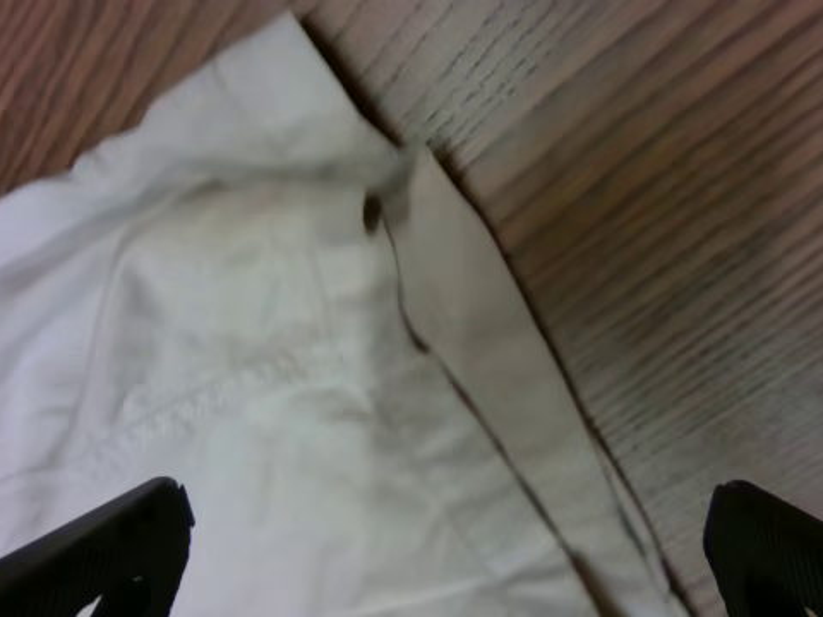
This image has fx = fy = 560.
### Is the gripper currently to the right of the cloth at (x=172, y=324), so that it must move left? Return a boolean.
true

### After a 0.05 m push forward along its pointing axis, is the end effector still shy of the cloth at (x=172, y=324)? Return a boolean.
true

